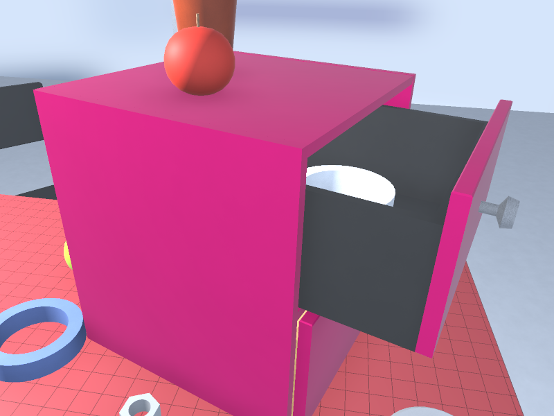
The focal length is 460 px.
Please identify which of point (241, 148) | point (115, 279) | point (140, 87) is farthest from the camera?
point (115, 279)

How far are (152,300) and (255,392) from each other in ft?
0.423

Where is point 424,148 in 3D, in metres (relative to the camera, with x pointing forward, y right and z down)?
(0.511, 0.166, -0.066)

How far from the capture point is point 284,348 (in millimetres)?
370

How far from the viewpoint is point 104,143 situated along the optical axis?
14.91 inches

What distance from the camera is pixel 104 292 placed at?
472 millimetres

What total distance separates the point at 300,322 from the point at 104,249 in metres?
0.207

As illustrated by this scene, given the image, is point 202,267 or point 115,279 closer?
point 202,267

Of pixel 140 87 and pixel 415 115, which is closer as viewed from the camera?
pixel 140 87

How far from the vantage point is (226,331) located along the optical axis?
1.306ft

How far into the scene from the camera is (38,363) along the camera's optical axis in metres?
0.471

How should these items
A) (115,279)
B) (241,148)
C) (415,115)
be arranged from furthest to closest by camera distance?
1. (415,115)
2. (115,279)
3. (241,148)

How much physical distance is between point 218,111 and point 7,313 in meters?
0.375

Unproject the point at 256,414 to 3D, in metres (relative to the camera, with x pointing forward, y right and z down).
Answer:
(0.425, -0.019, 0.192)

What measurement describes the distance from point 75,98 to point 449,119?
1.204ft

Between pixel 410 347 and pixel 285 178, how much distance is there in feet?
0.494

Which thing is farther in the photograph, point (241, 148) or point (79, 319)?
point (79, 319)

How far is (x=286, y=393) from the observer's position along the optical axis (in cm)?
39.1

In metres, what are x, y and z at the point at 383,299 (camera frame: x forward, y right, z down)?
(0.321, 0.075, 0.064)

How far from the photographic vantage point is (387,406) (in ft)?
1.508

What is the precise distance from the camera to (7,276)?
630 mm

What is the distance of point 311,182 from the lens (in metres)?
0.480

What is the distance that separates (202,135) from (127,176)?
0.096 meters
